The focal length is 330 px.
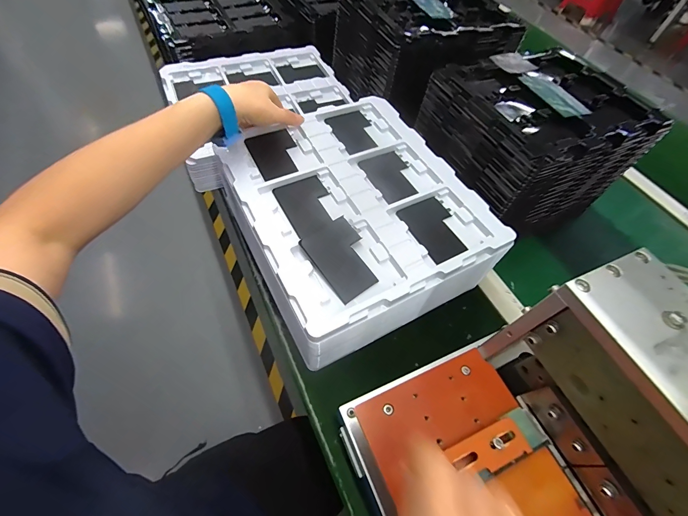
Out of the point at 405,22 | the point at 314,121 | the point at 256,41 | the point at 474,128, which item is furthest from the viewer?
the point at 256,41

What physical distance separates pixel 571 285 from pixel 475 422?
152mm

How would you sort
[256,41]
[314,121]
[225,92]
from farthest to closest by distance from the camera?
[256,41], [314,121], [225,92]

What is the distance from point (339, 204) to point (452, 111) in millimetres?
214

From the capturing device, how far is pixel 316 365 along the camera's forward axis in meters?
0.401

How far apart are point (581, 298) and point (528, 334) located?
0.062 m

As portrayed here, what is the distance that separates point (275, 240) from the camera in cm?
37.4

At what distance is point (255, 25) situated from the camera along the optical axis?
2.410 feet

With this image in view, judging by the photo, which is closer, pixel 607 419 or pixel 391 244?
pixel 607 419

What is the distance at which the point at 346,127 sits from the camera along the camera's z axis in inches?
19.81

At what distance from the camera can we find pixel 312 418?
0.379m

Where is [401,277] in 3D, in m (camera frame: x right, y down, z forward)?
(0.064, 0.021, 0.364)

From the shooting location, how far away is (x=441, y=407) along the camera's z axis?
29.9cm

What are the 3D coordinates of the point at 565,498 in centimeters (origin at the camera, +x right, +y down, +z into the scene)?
(17.9, 19.4, 26.5)

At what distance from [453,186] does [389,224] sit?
0.387 feet

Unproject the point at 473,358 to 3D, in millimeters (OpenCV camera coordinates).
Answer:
(126, 98, 320)

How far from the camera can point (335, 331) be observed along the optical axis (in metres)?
0.324

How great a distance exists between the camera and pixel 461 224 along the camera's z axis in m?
0.418

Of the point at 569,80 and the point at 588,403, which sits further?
the point at 569,80

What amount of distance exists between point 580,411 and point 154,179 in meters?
0.435

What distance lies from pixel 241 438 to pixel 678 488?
1.682 feet

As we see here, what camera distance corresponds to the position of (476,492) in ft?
0.550

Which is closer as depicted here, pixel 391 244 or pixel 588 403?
pixel 588 403
